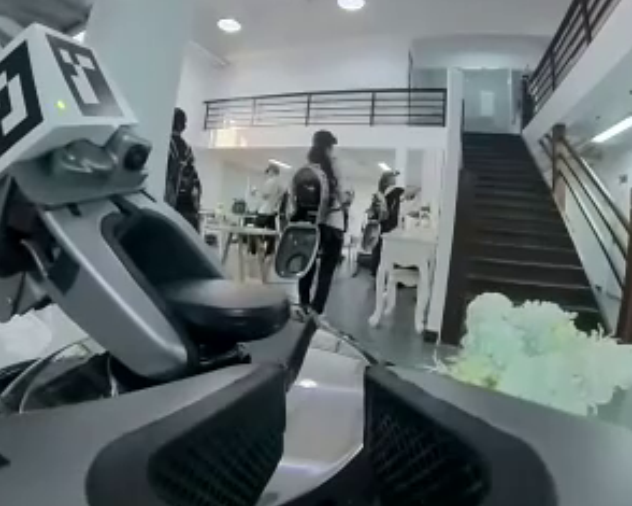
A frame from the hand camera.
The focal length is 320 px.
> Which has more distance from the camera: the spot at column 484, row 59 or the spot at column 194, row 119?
spot at column 194, row 119
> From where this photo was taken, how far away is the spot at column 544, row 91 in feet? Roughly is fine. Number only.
13
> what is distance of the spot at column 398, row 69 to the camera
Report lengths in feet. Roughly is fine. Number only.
20
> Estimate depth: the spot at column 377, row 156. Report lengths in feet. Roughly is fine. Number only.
21
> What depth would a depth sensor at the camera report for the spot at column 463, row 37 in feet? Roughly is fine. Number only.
18
